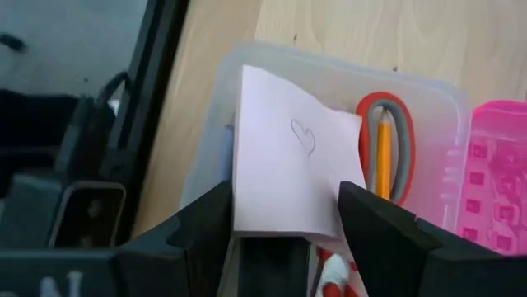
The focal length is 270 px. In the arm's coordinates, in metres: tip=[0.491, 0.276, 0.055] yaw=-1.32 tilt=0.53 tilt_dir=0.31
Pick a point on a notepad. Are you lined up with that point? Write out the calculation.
Notepad: pixel (287, 161)
Where the gripper would land: (290, 194)
Error right in the picture ≈ -0.001 m
Error up in the picture ≈ 0.015 m
Picture right, in the arm's axes = (cos(yaw), sin(yaw)) = (cos(-1.32), sin(-1.32)) = (0.248, -0.969)
Picture up, in the arm's axes = (-sin(yaw), cos(yaw)) = (0.969, 0.248)
Move = error right × picture right + error up × picture up = -0.001 × (0.248, -0.969) + 0.015 × (0.969, 0.248) = (0.014, 0.005) m
Goal = tip + move = (0.491, 0.276) + (0.014, 0.005) = (0.505, 0.281) m
Distance to move = √(0.014² + 0.005²) = 0.015 m
Lined up (within 0.02 m)? 0.015 < 0.02, so yes
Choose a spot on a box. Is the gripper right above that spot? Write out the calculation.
Box: pixel (428, 98)
Where the gripper would land: (290, 194)
Error right in the picture ≈ 0.088 m
Error up in the picture ≈ 0.059 m
Picture right, in the arm's axes = (cos(yaw), sin(yaw)) = (cos(-1.32), sin(-1.32)) = (0.248, -0.969)
Picture up, in the arm's axes = (-sin(yaw), cos(yaw)) = (0.969, 0.248)
Move = error right × picture right + error up × picture up = 0.088 × (0.248, -0.969) + 0.059 × (0.969, 0.248) = (0.079, -0.071) m
Goal = tip + move = (0.491, 0.276) + (0.079, -0.071) = (0.570, 0.205) m
Distance to move = √(0.079² + (-0.071)²) = 0.106 m
Lined up (within 0.02 m)? 0.106 ≥ 0.02, so no
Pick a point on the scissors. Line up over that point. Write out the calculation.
Scissors: pixel (402, 148)
Where the gripper would land: (290, 194)
Error right in the picture ≈ 0.065 m
Error up in the picture ≈ 0.026 m
Picture right, in the arm's axes = (cos(yaw), sin(yaw)) = (cos(-1.32), sin(-1.32)) = (0.248, -0.969)
Picture up, in the arm's axes = (-sin(yaw), cos(yaw)) = (0.969, 0.248)
Move = error right × picture right + error up × picture up = 0.065 × (0.248, -0.969) + 0.026 × (0.969, 0.248) = (0.041, -0.057) m
Goal = tip + move = (0.491, 0.276) + (0.041, -0.057) = (0.532, 0.219) m
Distance to move = √(0.041² + (-0.057)²) = 0.070 m
Lined up before moving (within 0.02 m)? 0.070 ≥ 0.02, so no
